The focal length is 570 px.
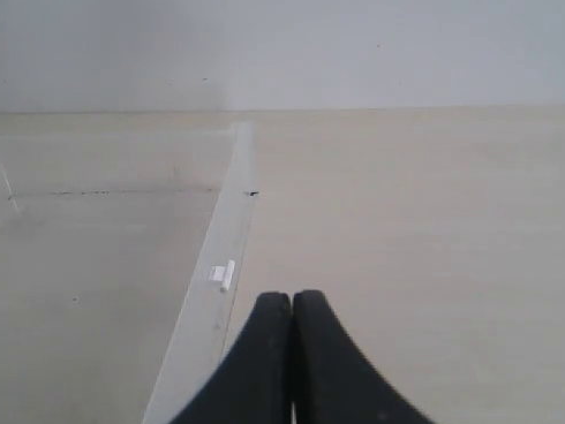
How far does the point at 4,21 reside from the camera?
2.133 feet

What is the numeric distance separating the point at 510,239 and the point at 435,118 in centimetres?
24.4

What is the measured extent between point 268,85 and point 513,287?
1.283 ft

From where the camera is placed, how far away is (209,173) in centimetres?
51.5

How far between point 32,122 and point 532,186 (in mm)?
567

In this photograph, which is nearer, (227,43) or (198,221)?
(198,221)

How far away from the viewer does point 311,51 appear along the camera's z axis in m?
0.65

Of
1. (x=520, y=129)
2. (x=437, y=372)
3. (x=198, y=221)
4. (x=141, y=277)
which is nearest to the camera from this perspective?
(x=437, y=372)

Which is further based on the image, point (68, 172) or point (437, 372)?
point (68, 172)

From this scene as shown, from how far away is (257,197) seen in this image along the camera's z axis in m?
0.52

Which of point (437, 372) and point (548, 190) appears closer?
point (437, 372)

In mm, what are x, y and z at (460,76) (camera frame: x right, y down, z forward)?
(210, -160, 665)

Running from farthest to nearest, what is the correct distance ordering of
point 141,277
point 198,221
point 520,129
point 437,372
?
1. point 520,129
2. point 198,221
3. point 141,277
4. point 437,372

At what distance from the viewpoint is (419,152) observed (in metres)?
0.58

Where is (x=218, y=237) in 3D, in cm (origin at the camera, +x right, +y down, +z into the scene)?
(-4.2, 1.7, 37.3)

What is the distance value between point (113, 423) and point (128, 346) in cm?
5.7

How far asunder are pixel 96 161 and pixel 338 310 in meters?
0.26

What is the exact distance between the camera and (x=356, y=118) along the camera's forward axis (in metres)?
0.67

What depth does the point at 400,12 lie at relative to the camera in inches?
24.46

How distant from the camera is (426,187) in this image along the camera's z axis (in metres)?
0.52

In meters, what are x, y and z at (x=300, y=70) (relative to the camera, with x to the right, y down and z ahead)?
(0.021, -0.169, 0.670)

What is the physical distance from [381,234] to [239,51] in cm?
31.4

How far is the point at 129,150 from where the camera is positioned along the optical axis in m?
0.50
